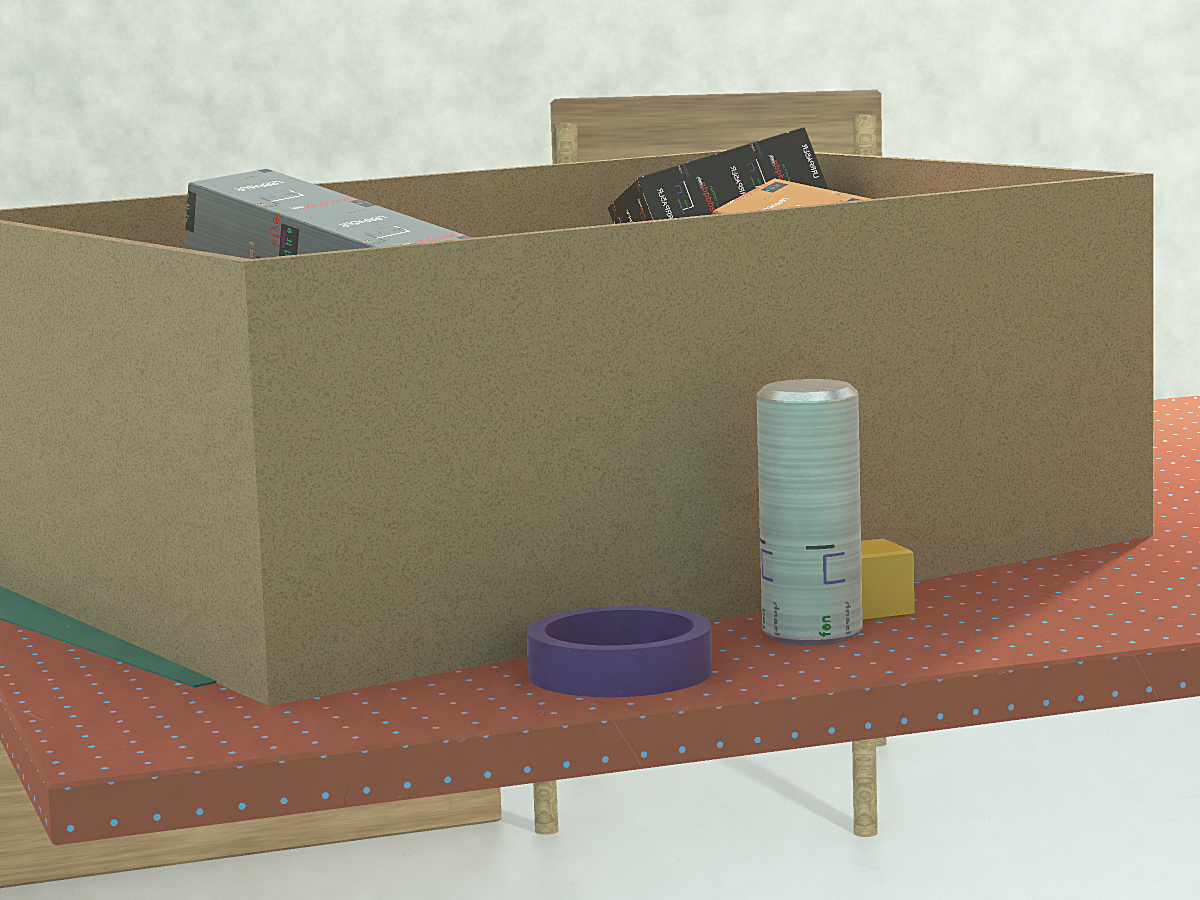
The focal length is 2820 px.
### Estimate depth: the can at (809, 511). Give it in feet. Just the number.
4.8

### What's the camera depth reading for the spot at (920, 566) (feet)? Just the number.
5.3

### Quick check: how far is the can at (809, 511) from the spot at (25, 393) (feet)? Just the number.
1.5

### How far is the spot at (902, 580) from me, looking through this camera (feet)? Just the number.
5.0

